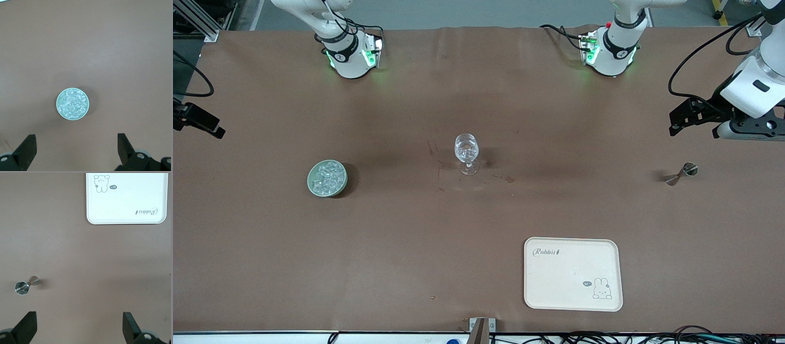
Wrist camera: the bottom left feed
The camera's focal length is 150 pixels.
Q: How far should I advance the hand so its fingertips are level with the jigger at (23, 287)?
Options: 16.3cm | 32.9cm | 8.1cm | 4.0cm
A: 32.9cm
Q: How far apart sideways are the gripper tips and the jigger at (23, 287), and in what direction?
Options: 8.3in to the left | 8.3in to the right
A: 8.3in to the left
